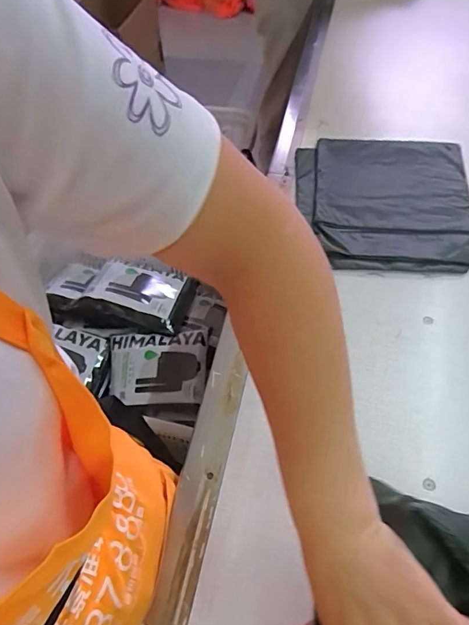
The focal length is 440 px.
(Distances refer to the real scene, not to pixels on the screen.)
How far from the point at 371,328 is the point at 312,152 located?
16.27 inches

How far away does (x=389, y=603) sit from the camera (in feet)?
0.780

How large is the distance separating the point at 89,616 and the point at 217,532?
18.2 centimetres

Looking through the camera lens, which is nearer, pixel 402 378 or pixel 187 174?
pixel 187 174

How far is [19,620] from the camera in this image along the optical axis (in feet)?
0.733

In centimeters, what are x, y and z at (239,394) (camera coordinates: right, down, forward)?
(0.8, 11.1, 56.9)

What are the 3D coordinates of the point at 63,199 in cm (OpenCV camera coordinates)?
(-8.4, -5.3, 23.3)

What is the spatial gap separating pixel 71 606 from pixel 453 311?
0.580m

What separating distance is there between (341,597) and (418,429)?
316mm

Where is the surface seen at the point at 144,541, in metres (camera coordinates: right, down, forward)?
(-0.080, 0.206, 0.376)

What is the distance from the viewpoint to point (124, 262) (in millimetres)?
1368

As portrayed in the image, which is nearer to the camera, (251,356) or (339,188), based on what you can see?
(251,356)

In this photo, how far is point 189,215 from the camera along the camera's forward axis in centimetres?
24.3

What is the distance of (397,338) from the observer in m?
0.610

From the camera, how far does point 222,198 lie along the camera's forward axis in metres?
0.294

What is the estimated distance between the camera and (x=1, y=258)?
21.2 cm

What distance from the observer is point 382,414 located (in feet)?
1.771

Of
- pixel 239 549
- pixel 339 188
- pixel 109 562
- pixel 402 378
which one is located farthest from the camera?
pixel 339 188

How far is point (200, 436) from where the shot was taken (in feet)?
1.735

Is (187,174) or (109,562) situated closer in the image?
(187,174)

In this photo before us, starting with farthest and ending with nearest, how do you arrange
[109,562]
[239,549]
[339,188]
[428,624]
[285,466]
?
[339,188] → [239,549] → [109,562] → [285,466] → [428,624]

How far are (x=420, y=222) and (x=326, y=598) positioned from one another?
64.3 centimetres

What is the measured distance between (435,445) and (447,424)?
0.107 feet
